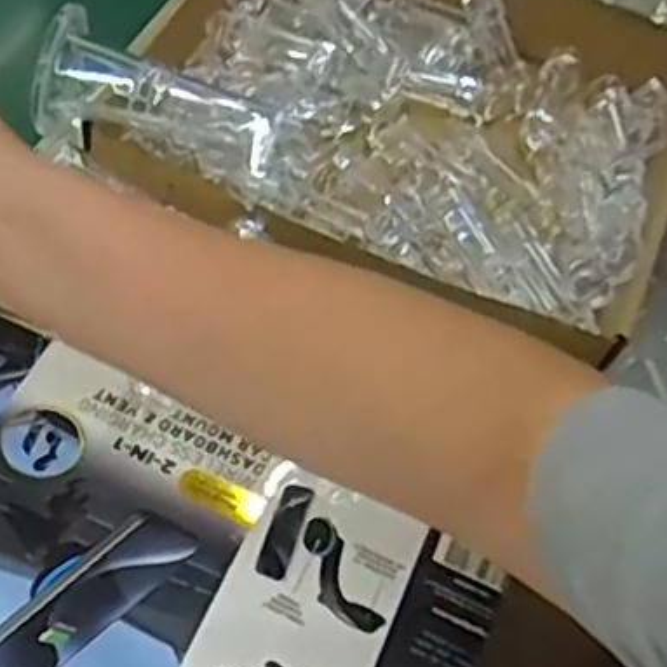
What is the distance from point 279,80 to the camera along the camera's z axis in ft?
2.032

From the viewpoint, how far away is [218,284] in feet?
1.227

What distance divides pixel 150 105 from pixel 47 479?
20.1 cm

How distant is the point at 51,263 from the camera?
36.0cm

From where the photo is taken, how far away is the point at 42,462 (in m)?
0.468

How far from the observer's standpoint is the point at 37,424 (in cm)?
48.1

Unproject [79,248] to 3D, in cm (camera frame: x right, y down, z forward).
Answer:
(-9.5, -3.2, 36.2)

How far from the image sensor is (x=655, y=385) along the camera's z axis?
0.845m

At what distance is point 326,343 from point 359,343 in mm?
12

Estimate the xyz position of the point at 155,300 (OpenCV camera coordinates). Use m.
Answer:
(-0.068, -0.012, 0.372)

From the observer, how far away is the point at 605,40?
70.4 centimetres

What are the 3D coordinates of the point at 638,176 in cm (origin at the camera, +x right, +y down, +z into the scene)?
(17.6, -9.1, 63.8)

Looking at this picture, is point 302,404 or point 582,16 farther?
point 582,16

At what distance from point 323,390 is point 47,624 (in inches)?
6.53

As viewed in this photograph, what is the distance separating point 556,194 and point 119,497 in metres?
0.312

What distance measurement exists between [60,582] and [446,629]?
0.179 metres

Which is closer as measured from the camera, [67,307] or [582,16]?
[67,307]

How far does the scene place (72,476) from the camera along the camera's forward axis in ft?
1.531

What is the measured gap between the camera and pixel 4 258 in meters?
0.358

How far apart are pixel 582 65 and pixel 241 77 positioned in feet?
0.781
